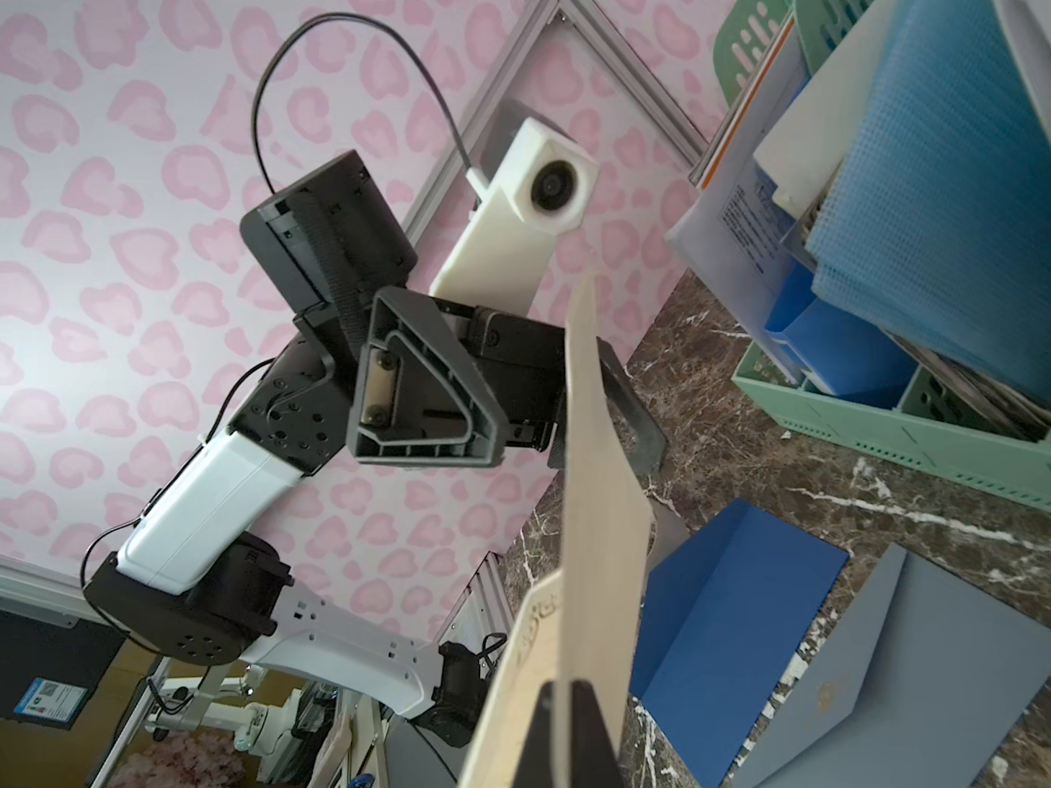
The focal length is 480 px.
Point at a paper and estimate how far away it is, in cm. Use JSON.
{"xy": [737, 592], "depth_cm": 46.4}
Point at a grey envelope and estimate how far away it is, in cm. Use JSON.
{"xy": [925, 677], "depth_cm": 32.5}
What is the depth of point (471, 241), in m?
0.21
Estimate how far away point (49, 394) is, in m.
0.63
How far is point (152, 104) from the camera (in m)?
0.58
